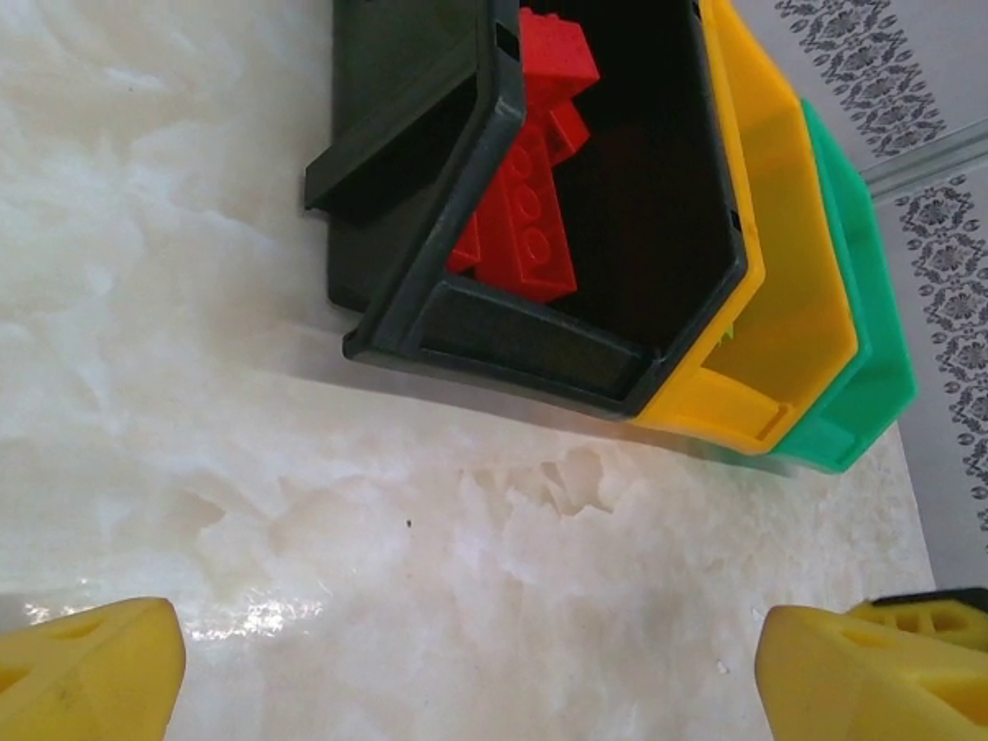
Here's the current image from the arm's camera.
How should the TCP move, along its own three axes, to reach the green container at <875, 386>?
Right by 0.243 m / down by 0.089 m / forward by 0.280 m.
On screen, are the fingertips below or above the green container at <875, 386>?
Below.
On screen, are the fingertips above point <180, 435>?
Nope.
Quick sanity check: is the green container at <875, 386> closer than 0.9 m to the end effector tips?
Yep.
